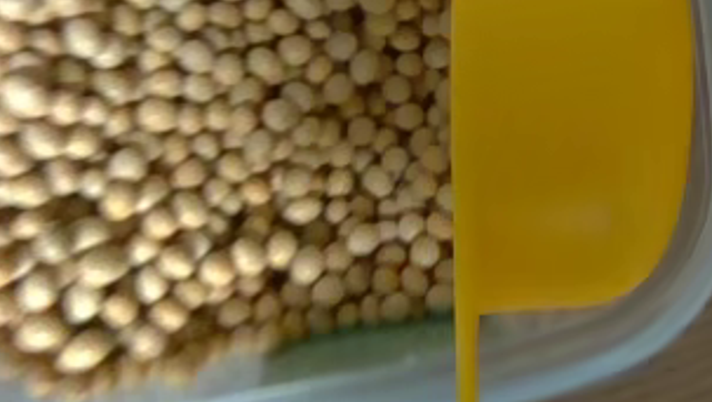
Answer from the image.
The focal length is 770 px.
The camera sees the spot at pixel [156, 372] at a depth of 14.5 centimetres.
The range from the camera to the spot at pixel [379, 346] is 15.0 centimetres.
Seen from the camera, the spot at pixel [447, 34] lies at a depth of 15.9 centimetres.
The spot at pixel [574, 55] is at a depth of 9.3 centimetres.
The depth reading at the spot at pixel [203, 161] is 15.1 centimetres.
